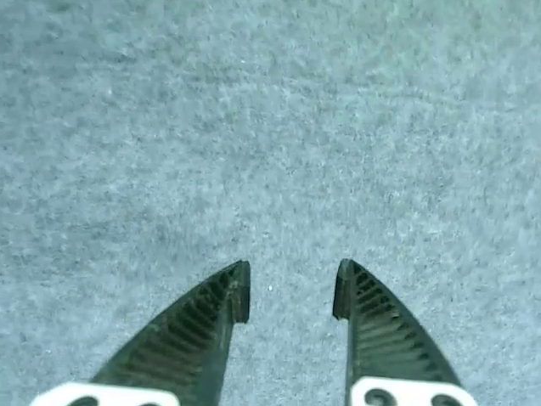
Prompt: What is the depth value of the spot at (x=369, y=106)?
Response: It's roughly 24.0cm from the lens.

Prompt: What distance separates the spot at (x=164, y=236) from the camera?
Response: 23.5cm.

Prompt: please estimate depth for the spot at (x=259, y=91)
Response: It's 23.0cm away.

Prompt: Can you tell how far the spot at (x=371, y=59) is from the camera?
Response: 23.6cm, roughly.

Prompt: how far is it the spot at (x=20, y=263) to the spot at (x=259, y=91)
Response: Approximately 17.2cm.

Prompt: Distance of the spot at (x=20, y=263) from the lens?
Response: Somewhere near 22.7cm.

